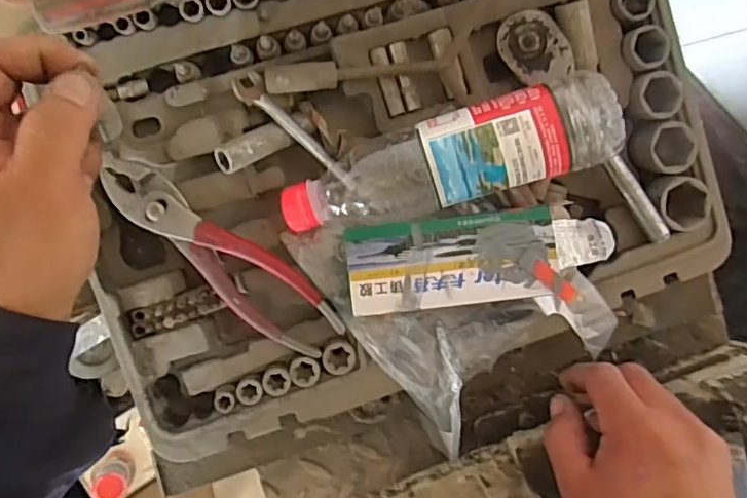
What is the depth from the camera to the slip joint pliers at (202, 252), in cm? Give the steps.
Opposite edges: (99, 173), (320, 350)
True size across the view ≈ 19.8 cm
Size in the image = √((320 − 99)² + (350 − 173)²) = 283 px
Focal length ≈ 590 px
Depth = focal length × true size ÷ size in the image = 590 × 19.8 ÷ 283 = 41.3 cm
